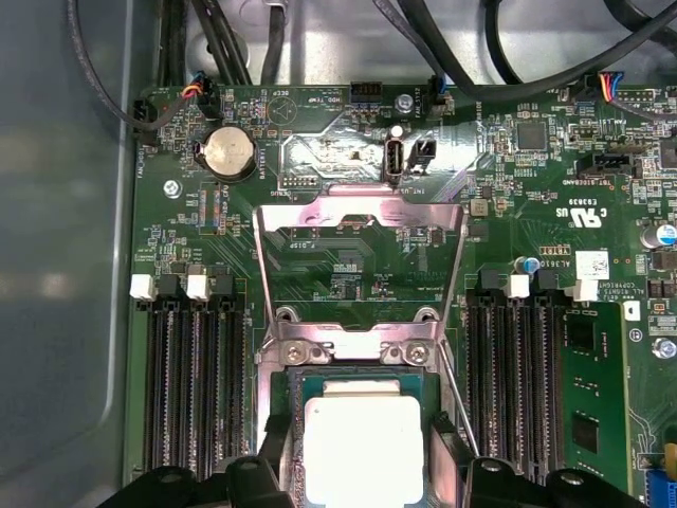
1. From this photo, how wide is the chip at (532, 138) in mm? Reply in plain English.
Approximately 12 millimetres.
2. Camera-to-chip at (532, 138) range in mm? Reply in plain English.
171 millimetres.
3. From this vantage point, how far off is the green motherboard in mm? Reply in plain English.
It's roughly 169 millimetres from the lens.
